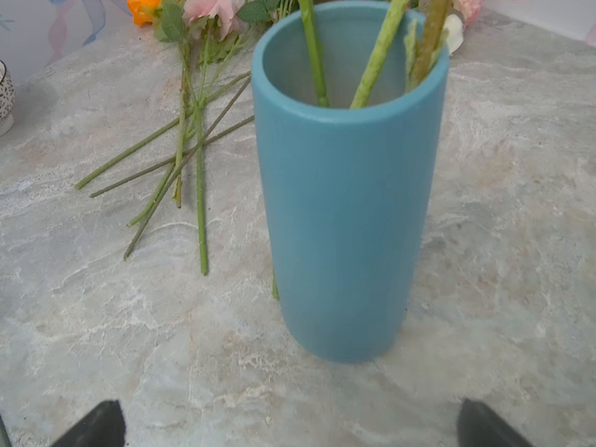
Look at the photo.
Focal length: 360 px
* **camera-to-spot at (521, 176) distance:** 14.0in
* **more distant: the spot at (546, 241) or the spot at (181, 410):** The spot at (546, 241)
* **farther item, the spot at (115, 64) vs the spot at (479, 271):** The spot at (115, 64)
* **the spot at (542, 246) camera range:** 12.5in
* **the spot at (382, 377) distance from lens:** 10.7in
